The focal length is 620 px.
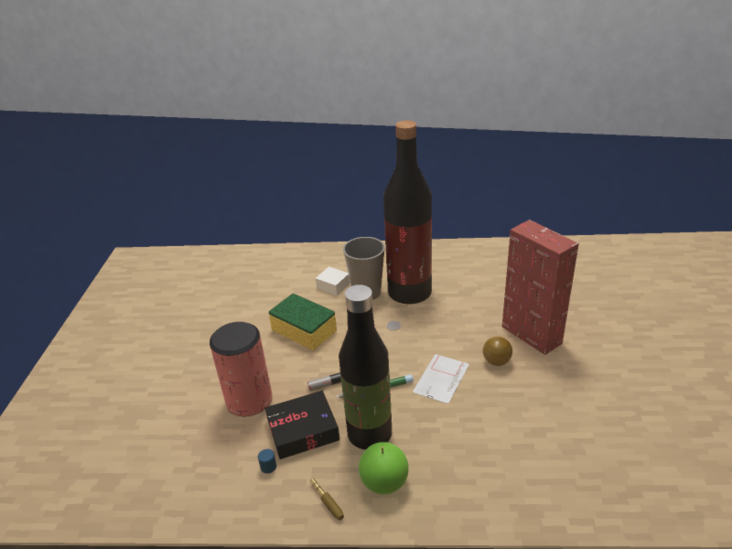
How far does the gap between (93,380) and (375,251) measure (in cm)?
48.5

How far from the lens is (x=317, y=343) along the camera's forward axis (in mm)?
964

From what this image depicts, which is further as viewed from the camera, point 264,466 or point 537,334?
point 537,334

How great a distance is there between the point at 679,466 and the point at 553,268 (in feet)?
0.937

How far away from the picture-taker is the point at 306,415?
0.822 metres

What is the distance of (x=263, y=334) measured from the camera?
1004mm

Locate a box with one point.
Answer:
(538, 285)

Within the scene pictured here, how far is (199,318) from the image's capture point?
1.047m

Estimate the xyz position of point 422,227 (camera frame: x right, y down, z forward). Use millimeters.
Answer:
(87, -73, 967)

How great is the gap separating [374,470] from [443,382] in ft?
0.702

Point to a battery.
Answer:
(324, 382)

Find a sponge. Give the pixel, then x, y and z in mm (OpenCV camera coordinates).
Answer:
(303, 321), at (-97, 73, 961)

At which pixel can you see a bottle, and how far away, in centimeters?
(364, 373), 72.5 centimeters

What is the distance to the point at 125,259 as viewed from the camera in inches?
47.78

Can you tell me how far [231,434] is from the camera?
2.751ft

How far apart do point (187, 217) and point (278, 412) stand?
86.82 inches

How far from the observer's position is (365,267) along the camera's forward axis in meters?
1.010

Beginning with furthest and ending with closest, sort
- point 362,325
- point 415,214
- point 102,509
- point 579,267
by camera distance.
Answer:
point 579,267
point 415,214
point 102,509
point 362,325

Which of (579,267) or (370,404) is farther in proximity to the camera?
(579,267)

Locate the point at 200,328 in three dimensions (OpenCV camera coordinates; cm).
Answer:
(-27.1, 8.9, 102.5)

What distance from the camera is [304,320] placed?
37.91 inches
